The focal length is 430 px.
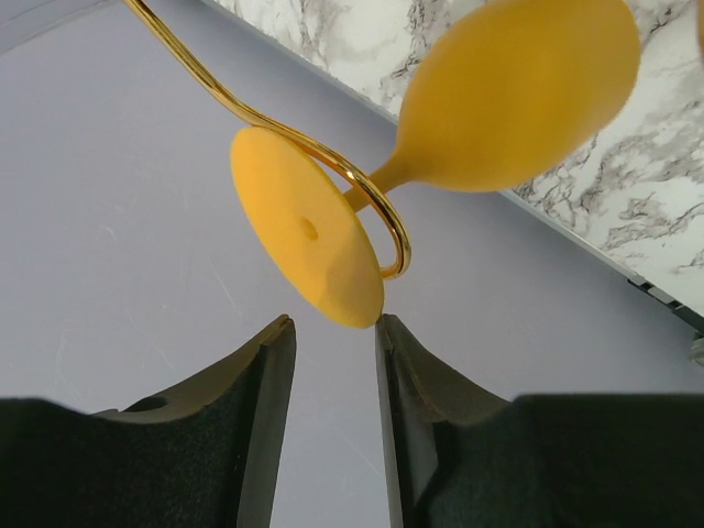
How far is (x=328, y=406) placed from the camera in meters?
0.336

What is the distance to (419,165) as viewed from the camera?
0.141 metres

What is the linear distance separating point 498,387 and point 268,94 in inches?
15.07

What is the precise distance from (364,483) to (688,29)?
1.174 ft

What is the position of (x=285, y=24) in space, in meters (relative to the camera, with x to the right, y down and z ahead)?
(-0.071, -0.246, 0.430)

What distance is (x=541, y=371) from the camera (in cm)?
37.9

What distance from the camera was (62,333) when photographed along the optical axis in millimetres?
328

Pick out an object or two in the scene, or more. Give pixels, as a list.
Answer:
- orange wine glass (517, 94)

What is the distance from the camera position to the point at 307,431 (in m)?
0.325

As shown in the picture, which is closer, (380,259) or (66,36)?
(380,259)

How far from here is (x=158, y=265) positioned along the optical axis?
14.38 inches

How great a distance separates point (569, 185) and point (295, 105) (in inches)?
11.51

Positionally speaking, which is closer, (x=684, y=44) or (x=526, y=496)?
(x=526, y=496)

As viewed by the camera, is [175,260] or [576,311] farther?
[576,311]

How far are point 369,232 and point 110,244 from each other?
22.8cm

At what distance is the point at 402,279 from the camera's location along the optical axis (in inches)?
15.53

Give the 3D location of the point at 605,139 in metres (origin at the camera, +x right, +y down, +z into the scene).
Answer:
(0.187, -0.098, 0.321)

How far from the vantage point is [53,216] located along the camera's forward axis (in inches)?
14.65
